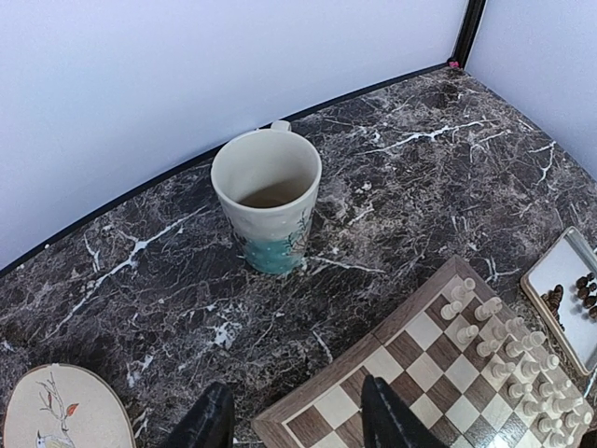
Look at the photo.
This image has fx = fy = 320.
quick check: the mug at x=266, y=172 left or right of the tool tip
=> Left.
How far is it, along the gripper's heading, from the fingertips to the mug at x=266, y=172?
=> 24.7 centimetres.
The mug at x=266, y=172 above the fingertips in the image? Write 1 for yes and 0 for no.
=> 1.
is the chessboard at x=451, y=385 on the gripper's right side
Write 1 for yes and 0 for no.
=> 1
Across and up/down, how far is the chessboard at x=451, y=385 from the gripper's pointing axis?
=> Right 15.3 centimetres, down 16.0 centimetres.
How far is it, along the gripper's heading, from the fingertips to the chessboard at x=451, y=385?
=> 11.1 centimetres.
